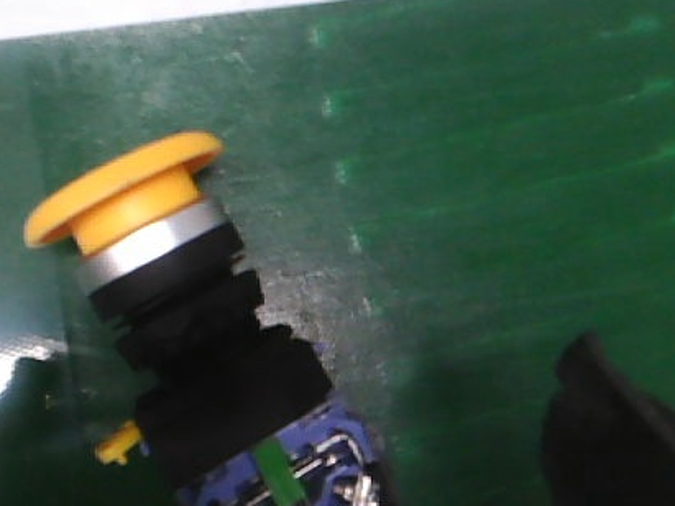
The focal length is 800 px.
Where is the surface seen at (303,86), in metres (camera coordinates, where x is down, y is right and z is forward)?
(-0.036, -0.008, 0.175)

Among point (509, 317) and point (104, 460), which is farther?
point (509, 317)

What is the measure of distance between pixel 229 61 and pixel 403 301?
6.4 cm

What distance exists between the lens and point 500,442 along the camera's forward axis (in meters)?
0.174

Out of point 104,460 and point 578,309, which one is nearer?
point 104,460

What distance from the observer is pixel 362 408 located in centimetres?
16.9

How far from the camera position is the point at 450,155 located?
0.588 ft

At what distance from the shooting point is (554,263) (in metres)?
0.181

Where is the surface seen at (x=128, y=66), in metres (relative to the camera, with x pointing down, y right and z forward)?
(-0.040, -0.044, 0.168)

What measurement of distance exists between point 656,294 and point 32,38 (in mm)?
146

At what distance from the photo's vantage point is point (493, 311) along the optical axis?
0.580ft

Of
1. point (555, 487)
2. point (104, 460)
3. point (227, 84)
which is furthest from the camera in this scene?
point (227, 84)

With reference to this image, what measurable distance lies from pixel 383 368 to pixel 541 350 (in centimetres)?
3.5

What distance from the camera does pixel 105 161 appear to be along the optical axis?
0.164 metres

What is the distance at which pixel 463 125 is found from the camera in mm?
181

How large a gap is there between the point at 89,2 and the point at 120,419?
0.291 feet

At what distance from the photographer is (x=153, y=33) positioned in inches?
6.70

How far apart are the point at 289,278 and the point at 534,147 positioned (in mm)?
63

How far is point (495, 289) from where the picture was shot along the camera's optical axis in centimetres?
17.8

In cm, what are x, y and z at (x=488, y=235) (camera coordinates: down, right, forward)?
(-0.4, 3.3, 17.9)

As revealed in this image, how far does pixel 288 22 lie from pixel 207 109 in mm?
27

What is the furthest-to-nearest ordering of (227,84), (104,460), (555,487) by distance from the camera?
(227,84)
(104,460)
(555,487)

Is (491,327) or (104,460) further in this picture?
(491,327)
